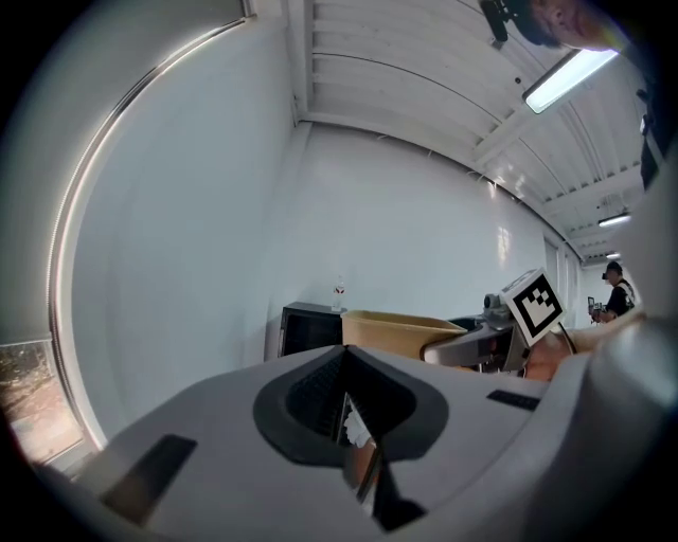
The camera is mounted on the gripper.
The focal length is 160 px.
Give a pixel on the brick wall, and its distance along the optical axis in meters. Not in frame.
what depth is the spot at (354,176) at 1.29 m.
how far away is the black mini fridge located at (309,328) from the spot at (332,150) 1.52 m.
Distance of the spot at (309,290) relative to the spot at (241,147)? 1.00 m.
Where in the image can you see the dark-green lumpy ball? Dark-green lumpy ball not visible.
